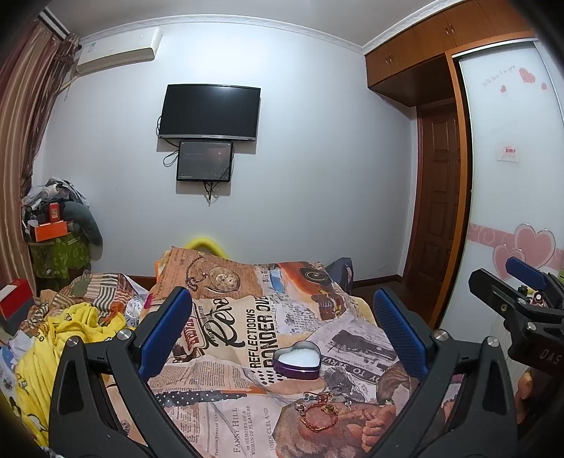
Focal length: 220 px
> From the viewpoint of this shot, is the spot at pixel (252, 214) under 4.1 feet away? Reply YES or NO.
NO
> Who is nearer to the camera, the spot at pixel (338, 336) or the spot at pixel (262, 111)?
I'd say the spot at pixel (338, 336).
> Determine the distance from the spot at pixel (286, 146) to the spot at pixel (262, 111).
Straight line: 1.1 feet.
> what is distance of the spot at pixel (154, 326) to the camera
About 0.2 feet from the camera.
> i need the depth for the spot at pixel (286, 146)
Somewhere near 5.3 feet.
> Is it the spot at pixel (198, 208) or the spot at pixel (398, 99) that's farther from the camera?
The spot at pixel (398, 99), by depth.
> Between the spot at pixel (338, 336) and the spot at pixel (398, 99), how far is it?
approx 7.8 feet
